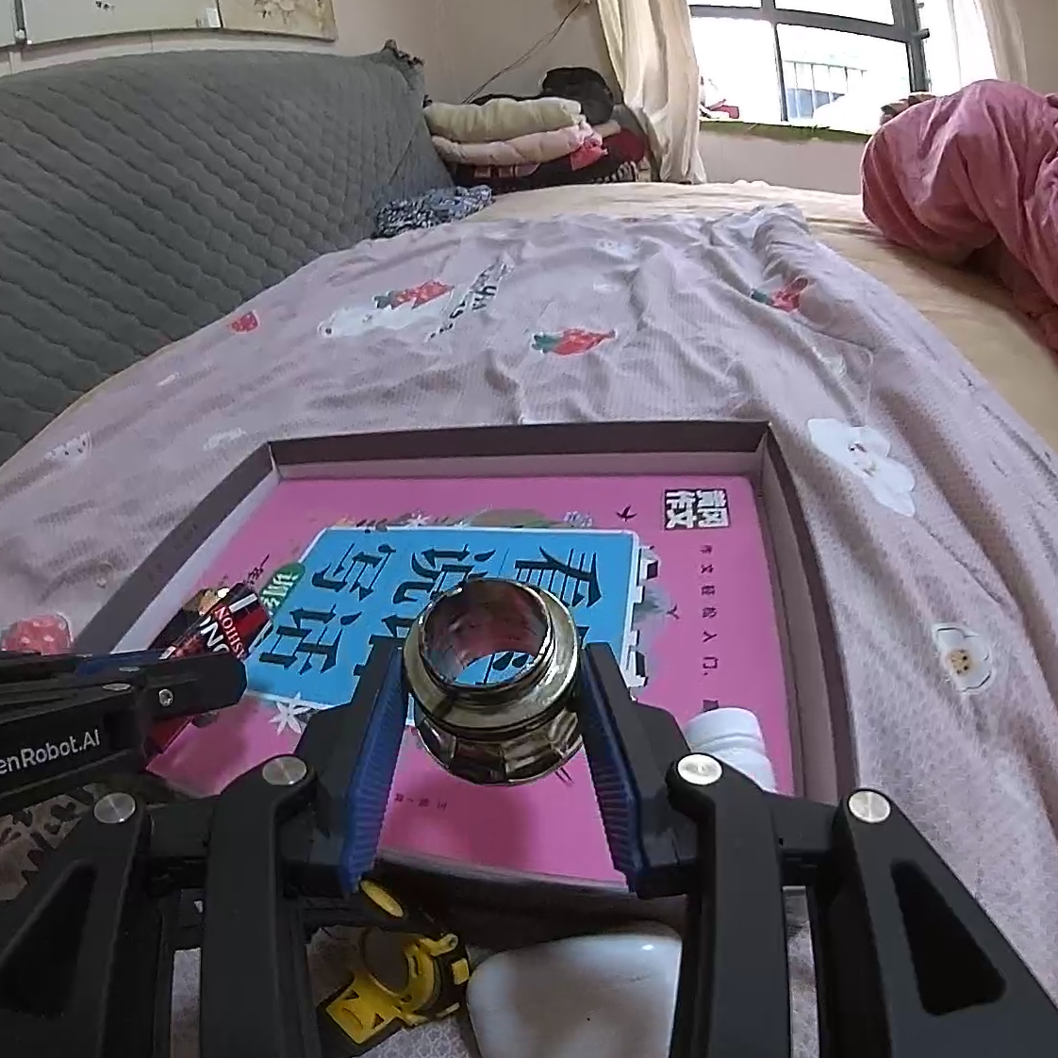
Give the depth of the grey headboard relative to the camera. 59.9 cm
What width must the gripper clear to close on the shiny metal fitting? 3.3 cm
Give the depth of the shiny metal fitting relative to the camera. 10.7 cm
